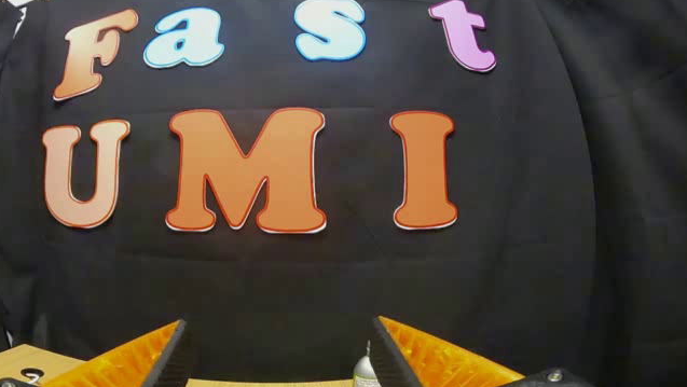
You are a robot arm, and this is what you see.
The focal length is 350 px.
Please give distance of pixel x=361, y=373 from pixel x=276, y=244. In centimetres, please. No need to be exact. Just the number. 40
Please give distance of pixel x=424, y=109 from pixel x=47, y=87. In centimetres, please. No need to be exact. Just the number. 118
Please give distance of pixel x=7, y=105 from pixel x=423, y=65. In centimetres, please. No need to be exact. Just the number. 139
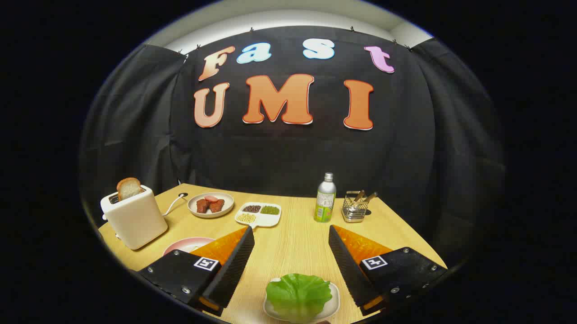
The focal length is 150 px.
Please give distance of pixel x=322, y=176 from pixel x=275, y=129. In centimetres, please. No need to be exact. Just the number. 37
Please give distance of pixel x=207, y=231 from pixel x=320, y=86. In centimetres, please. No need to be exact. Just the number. 88
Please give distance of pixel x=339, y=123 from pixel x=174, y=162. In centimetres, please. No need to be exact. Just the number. 120
